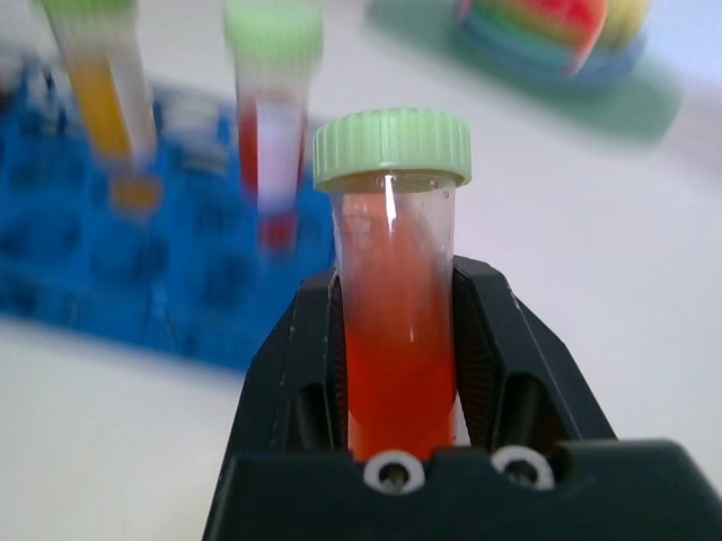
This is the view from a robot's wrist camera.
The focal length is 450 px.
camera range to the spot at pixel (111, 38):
16 centimeters
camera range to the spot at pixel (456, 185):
9 centimeters
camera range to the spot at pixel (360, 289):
9 centimeters
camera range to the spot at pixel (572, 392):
6 centimeters
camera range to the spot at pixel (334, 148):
9 centimeters
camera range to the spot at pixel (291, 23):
14 centimeters
